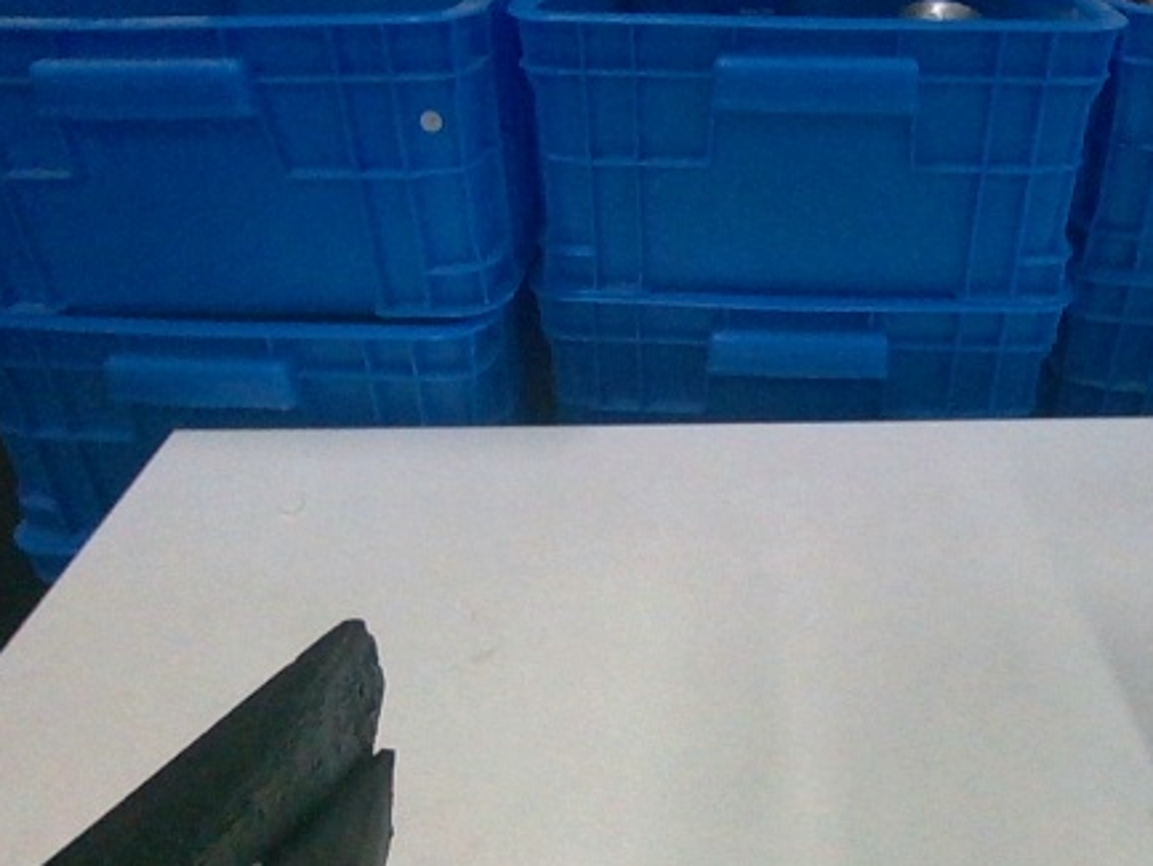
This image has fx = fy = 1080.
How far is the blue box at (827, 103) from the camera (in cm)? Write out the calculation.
Real size ≈ 29.0 cm
Opposite edges: (539, 103), (1090, 103)
Size in pixels = 1090 − 539 = 551 px
Distance from the camera = focal length × real size / size in pixels = 1080 × 29.0 / 551 = 56.8 cm
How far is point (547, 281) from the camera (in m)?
0.618
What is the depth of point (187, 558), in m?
0.496
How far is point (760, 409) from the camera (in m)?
0.656
